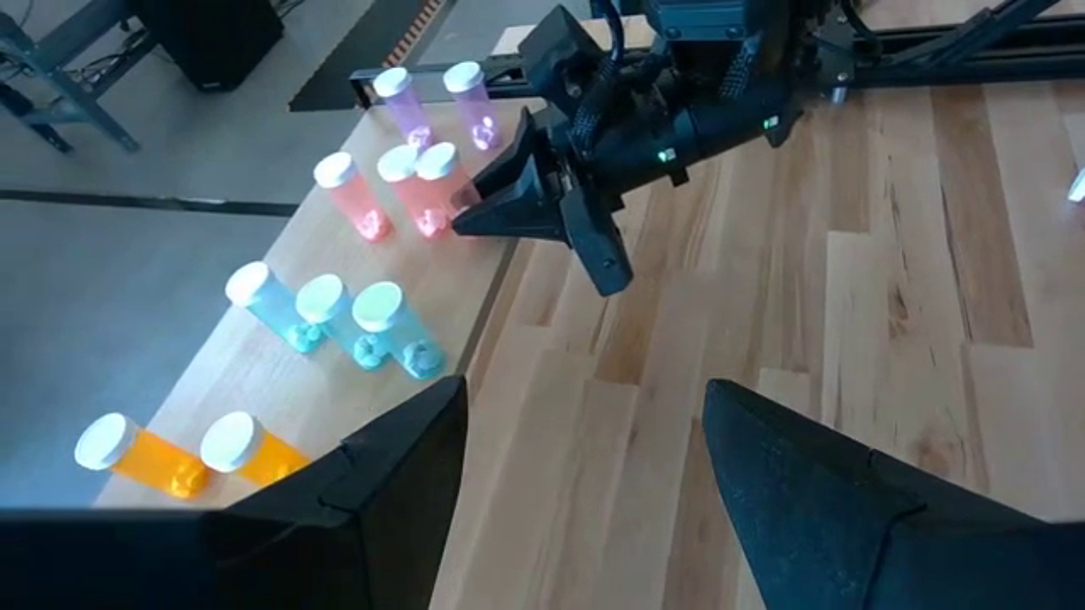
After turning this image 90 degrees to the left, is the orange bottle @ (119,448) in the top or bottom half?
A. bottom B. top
A.
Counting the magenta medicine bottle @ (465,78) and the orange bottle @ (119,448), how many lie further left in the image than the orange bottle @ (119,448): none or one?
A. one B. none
B.
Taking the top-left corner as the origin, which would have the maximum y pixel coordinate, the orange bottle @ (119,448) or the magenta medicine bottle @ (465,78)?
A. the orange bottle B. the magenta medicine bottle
A.
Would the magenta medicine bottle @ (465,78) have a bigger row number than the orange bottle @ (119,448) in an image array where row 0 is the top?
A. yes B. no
B.
